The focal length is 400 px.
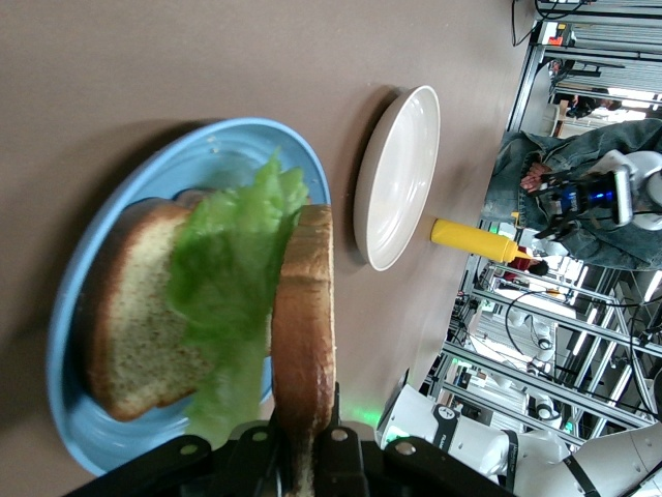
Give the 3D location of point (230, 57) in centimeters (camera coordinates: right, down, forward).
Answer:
(-5.3, -10.0, 20.3)

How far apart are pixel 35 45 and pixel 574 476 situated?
99.0cm

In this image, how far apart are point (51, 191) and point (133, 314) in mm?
58

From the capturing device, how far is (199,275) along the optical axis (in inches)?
6.75

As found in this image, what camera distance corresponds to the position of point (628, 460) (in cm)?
72.0

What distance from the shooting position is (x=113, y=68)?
15.4 centimetres

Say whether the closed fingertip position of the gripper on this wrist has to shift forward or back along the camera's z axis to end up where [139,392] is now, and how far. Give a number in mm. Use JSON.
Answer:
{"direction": "forward", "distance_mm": 20}

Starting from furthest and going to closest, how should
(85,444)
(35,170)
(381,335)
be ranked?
(381,335)
(85,444)
(35,170)

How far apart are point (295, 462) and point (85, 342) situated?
3.97 inches

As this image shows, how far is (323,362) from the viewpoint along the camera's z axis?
0.116m

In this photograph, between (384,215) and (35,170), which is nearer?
(35,170)

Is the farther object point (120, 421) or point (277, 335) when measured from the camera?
point (120, 421)

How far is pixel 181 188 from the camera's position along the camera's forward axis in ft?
0.624

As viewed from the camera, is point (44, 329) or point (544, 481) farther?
point (544, 481)

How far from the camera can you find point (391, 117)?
0.369m

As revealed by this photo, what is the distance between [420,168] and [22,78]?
0.437m

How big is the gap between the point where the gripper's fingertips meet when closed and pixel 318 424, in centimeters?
4.9

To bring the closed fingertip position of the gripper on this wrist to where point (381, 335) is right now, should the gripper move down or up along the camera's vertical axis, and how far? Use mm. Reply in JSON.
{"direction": "down", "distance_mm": 72}

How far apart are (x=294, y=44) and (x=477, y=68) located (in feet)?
1.847

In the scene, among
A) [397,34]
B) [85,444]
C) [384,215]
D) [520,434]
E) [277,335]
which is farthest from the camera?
[520,434]

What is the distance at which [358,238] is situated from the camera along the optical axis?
399 mm

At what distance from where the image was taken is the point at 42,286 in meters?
0.154

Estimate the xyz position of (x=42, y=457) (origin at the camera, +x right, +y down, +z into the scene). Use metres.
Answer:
(-0.128, 0.090, 0.175)

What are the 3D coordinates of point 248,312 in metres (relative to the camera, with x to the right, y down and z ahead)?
(-0.035, 0.024, 0.165)

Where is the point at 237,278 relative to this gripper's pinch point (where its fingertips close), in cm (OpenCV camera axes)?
(-3.0, -5.2, 0.1)

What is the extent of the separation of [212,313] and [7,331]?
0.240 ft

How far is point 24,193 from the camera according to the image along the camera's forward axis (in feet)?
0.456
